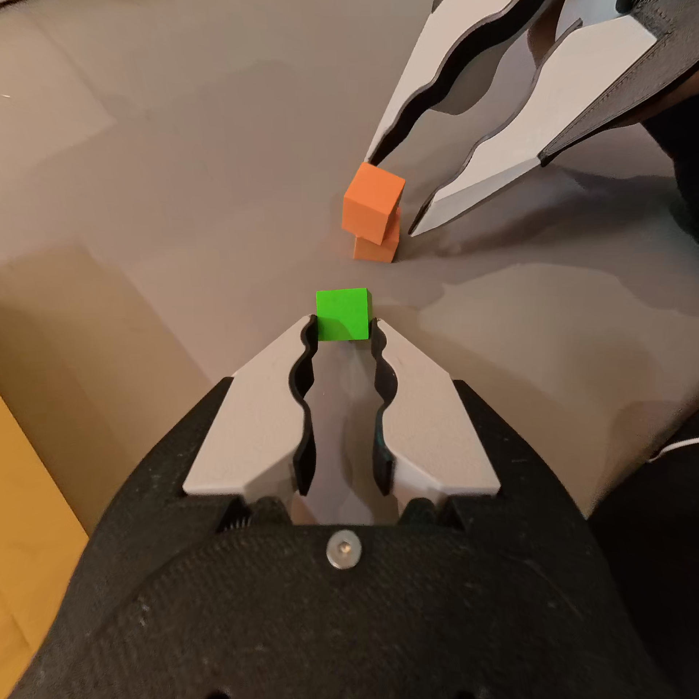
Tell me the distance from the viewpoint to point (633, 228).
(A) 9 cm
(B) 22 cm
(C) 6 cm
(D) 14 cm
B
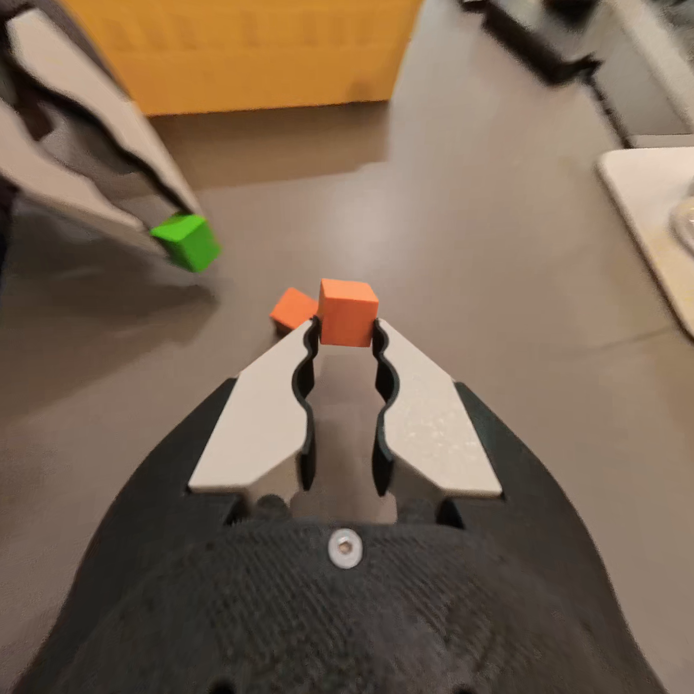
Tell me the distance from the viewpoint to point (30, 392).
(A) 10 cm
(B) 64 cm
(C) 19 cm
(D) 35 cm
C
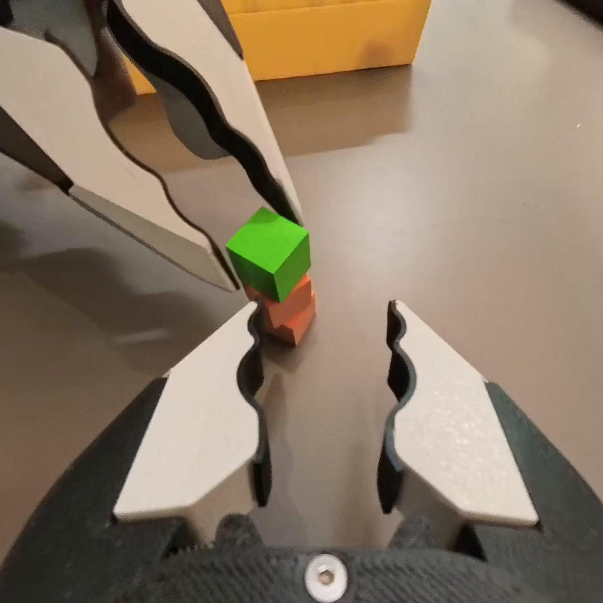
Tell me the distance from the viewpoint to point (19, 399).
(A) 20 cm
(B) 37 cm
A
